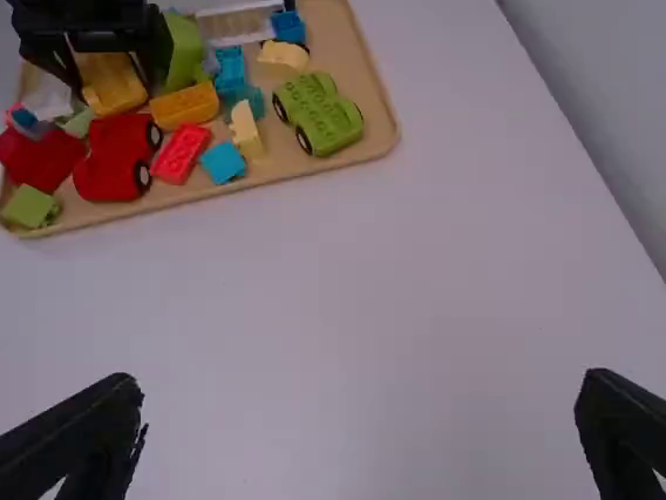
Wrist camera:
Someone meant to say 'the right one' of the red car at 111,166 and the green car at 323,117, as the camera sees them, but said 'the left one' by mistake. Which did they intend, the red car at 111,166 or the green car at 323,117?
the green car
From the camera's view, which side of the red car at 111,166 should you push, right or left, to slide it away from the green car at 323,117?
right
